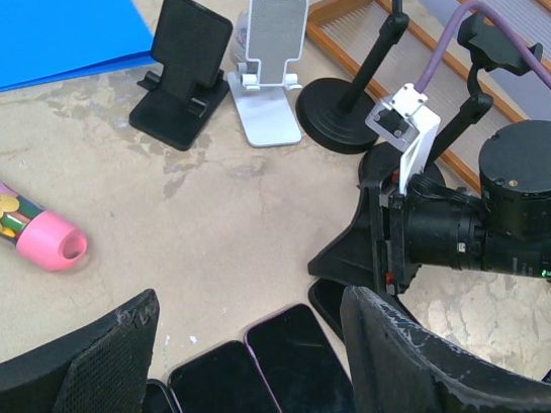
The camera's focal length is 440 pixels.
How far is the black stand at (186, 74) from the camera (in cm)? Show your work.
True size ~ 13.4 cm
Opposite edges: (166, 142), (206, 9)
Size in pixels = sqrt((206 - 166)**2 + (142 - 9)**2) = 139 px
Distance from the camera = focal length * true size / size in pixels = 440 * 13.4 / 139 = 42.4 cm
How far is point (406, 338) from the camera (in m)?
0.097
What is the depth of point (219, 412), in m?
0.342
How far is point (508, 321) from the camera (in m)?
0.481
